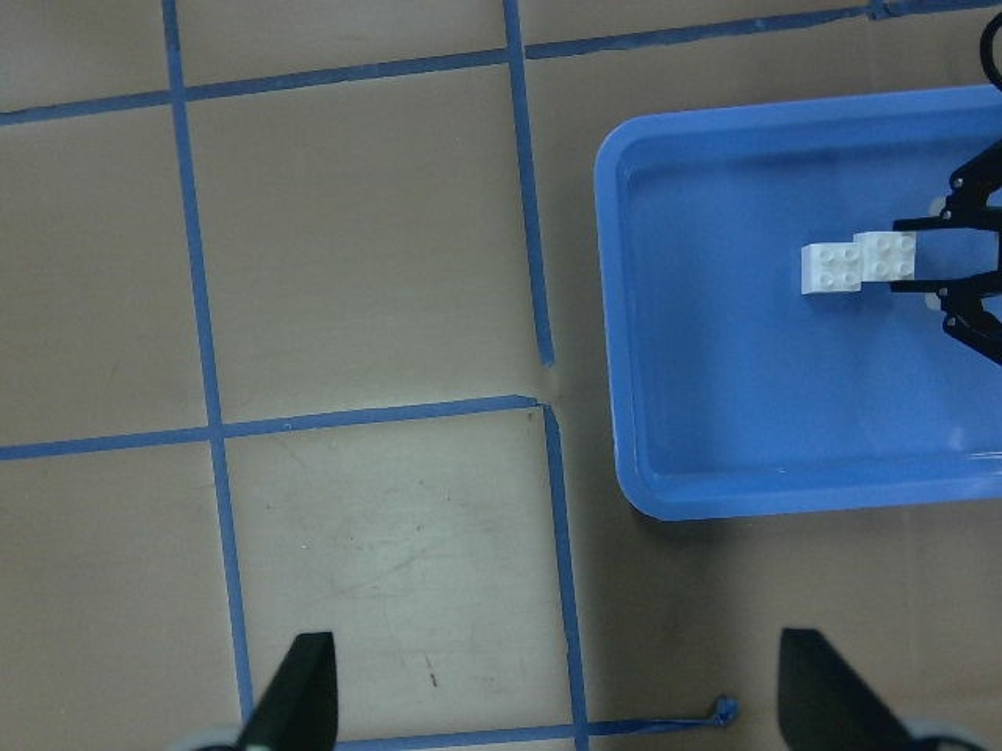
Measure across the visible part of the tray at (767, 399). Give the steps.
Actual span ≈ 26.0 cm
Opposite edges: (795, 103), (825, 509)
Span in the image = sqrt((825 - 795)^2 + (509 - 103)^2) = 407 px
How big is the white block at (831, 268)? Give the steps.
Actual span ≈ 3.7 cm
Opposite edges: (802, 268), (861, 268)
Span in the image = 861 - 802 = 59 px
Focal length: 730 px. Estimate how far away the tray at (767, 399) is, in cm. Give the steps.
Depth = focal length * actual span / span in the image = 730 * 26.0 / 407 = 46.6 cm
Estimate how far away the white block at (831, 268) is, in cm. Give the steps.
Depth = focal length * actual span / span in the image = 730 * 3.7 / 59 = 45.8 cm
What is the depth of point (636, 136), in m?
0.465
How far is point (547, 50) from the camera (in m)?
0.500
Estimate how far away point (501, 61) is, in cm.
50.2
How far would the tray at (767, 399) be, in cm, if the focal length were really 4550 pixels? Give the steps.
Depth = focal length * actual span / span in the image = 4550 * 26.0 / 407 = 290.7 cm
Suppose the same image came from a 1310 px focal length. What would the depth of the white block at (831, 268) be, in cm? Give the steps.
Depth = focal length * actual span / span in the image = 1310 * 3.7 / 59 = 82.2 cm
